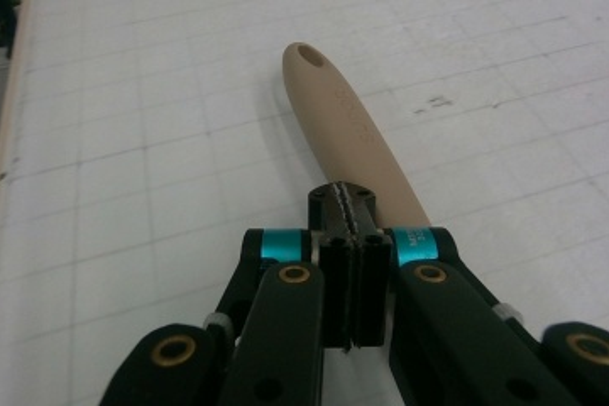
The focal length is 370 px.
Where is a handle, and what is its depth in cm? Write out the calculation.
Location: (349, 119)
Endpoints: (317, 159), (376, 125)
Apparent size = √((376 - 317)² + (159 - 125)²) = 68 px
True size ≈ 2.0 cm
Depth = focal length × true size / apparent size = 370 × 2.0 / 68 = 10.9 cm
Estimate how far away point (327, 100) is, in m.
0.112
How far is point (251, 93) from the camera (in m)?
0.145
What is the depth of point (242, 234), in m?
0.114
